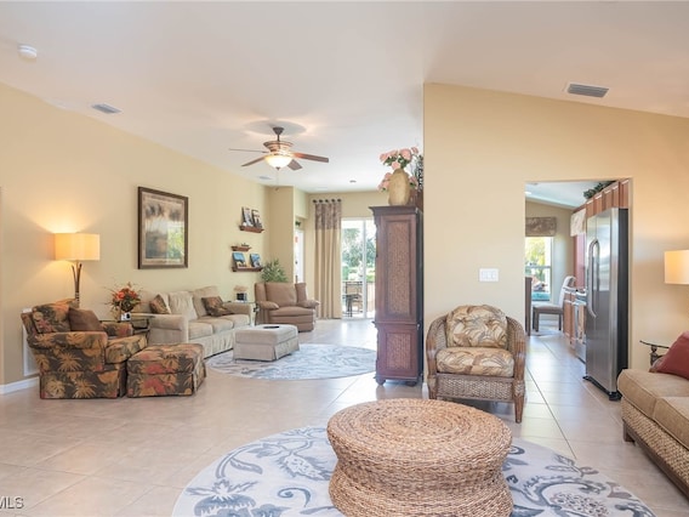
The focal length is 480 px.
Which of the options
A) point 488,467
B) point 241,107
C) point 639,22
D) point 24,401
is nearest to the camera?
point 488,467

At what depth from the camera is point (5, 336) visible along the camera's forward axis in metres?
4.62

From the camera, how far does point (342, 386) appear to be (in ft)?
16.4

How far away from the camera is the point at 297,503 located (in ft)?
8.27

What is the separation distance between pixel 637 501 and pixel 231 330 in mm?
5675

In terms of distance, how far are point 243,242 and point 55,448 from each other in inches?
254

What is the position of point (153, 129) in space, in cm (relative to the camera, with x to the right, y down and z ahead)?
(-245, -166, 607)

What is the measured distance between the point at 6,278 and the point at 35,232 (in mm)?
570

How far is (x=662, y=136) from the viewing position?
4.51 meters

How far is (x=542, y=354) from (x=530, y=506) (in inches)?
184

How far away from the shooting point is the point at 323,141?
673 cm

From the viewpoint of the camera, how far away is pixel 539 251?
10771 mm

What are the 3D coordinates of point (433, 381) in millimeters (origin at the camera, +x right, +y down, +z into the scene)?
(757, 1050, 4124)

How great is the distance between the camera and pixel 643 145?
4.54m

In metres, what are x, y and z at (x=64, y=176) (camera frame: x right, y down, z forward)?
(-3.15, -0.92, 5.30)

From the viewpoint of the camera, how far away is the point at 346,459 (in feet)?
7.93

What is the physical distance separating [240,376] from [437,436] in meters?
3.40

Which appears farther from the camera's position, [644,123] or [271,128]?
[271,128]

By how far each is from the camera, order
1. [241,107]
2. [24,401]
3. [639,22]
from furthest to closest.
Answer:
[241,107] > [24,401] > [639,22]

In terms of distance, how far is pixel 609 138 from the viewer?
15.0 ft

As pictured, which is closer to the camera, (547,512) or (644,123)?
(547,512)

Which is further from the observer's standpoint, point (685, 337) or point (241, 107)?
point (241, 107)

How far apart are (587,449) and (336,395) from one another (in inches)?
86.3
